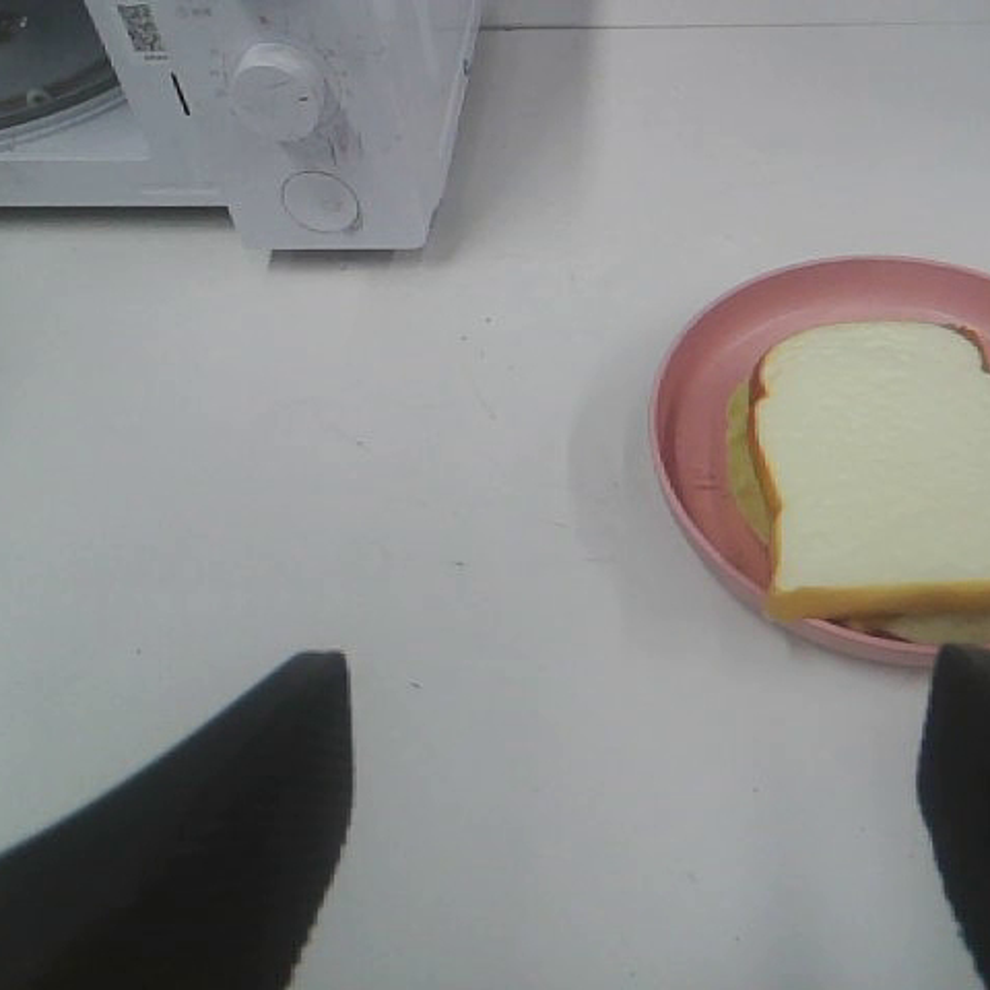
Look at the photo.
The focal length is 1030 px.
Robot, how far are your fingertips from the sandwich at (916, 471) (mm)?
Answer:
Around 279 mm, I'd say.
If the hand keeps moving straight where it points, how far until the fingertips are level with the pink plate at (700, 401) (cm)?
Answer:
Estimated 33.2 cm.
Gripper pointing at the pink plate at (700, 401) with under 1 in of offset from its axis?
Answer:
No
